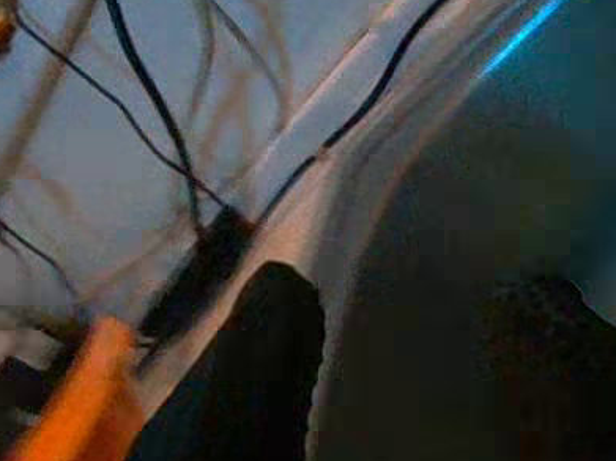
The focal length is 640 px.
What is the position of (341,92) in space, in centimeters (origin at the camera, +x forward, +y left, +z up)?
(44.2, -2.4, 9.8)

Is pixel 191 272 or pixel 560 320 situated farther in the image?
pixel 191 272

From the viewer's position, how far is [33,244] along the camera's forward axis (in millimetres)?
621

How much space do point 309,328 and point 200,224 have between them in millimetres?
436

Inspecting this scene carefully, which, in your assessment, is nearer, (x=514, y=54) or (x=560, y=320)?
(x=560, y=320)

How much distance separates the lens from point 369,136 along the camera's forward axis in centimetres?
37.7

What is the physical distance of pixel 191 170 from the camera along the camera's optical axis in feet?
1.650

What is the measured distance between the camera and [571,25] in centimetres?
27.9

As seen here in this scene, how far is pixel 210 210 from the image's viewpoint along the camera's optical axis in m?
0.521

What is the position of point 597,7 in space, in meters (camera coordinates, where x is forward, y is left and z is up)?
(0.272, -0.131, 0.102)

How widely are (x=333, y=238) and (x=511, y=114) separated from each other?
0.115 meters

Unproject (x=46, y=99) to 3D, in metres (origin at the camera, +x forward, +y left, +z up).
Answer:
(0.496, 0.198, 0.100)

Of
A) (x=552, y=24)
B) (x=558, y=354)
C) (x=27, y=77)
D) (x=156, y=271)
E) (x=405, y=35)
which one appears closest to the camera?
(x=558, y=354)

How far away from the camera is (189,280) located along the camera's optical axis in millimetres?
514

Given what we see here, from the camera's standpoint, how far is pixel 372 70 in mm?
424

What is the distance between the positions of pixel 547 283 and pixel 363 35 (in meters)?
0.358

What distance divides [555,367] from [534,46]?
249mm

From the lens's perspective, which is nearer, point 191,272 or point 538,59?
point 538,59

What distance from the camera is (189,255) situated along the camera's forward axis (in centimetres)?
53.7

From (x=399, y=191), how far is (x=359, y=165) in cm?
5.6

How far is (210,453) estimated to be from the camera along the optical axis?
0.064 m

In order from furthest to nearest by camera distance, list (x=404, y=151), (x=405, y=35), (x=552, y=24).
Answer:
1. (x=405, y=35)
2. (x=404, y=151)
3. (x=552, y=24)

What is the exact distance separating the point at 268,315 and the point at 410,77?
33.4 centimetres
